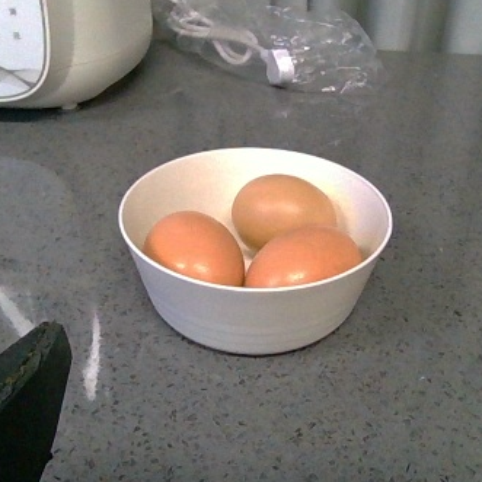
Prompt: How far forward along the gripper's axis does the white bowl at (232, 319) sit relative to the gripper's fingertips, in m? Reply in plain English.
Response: In the gripper's forward direction, the gap from the tips to the white bowl measures 0.092 m.

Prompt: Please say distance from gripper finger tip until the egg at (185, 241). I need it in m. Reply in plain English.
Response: The gap between the jaw tips and the egg at (185, 241) is about 0.146 m.

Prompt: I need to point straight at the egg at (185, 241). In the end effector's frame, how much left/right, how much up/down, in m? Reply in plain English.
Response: To line the gripper up with the egg at (185, 241) in its own frame, it should move 0.034 m to the left and 0.062 m down.

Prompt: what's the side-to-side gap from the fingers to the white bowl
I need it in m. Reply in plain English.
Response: Taken left-right from the claw, the white bowl is located 0.014 m to the left.

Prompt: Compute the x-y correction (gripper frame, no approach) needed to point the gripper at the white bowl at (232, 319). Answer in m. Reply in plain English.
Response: The sideways and vertical offset from the gripper's axis to the white bowl at (232, 319) is 0.014 m to the left and 0.075 m down.

